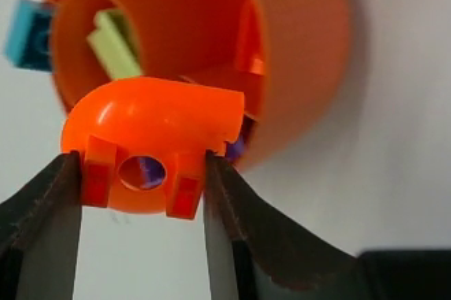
**Hooking the lime brick at column 113, row 43 and towing it rightward across the picture would take it which way, away from the centre or toward the centre?**
toward the centre

**If the aim is to nudge the cyan brick at column 28, row 32 so it ends up further from the lime brick at column 113, row 43, should the gripper contact the cyan brick at column 28, row 32 on its right or left side from the camera's perspective?**
right

**In the picture, if the cyan brick at column 28, row 32 slid a little to the left, would the sideways gap between the cyan brick at column 28, row 32 and the rounded orange lego at column 151, row 129 widen?**
yes

**Would the rounded orange lego at column 151, row 129 need a longer hook than the lime brick at column 113, row 43 to pull it in to the camera?**
no

**If a sensor reports each object's distance from the lens in meters, which reading would be higher, the lime brick at column 113, row 43 or the rounded orange lego at column 151, row 129?**
the lime brick

